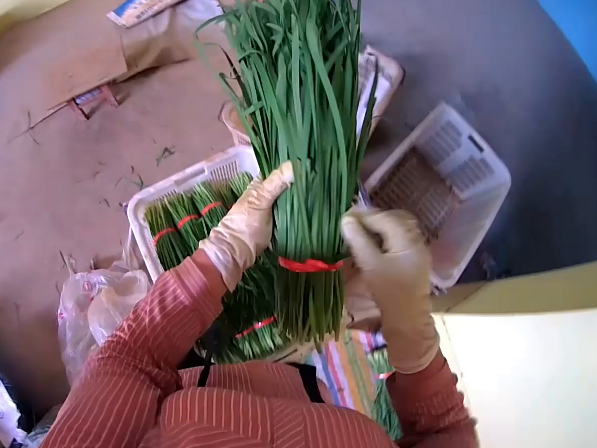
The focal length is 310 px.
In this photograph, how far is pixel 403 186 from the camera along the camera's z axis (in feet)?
4.729

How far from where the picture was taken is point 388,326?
0.962ft

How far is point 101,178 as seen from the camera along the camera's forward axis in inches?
49.91

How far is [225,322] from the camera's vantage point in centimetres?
85.6

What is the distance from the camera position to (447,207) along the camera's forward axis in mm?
1450

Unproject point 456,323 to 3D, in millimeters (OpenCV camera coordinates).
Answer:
(585, 363, 1008)

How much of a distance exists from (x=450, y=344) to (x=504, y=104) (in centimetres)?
159.0

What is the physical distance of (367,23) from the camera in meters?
1.956

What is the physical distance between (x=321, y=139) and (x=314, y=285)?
0.546ft

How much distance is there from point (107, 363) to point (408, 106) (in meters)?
1.861

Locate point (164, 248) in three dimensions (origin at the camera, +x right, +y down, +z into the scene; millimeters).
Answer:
(-441, 80, 964)

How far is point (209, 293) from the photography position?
1.080ft

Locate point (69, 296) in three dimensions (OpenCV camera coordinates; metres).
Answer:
(-0.918, 0.290, 0.986)

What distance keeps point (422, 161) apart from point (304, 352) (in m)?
1.099

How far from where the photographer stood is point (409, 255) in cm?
28.6

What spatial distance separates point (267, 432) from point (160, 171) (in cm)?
131.5

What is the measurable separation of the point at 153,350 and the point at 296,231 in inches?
8.03

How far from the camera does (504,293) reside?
112.5 centimetres
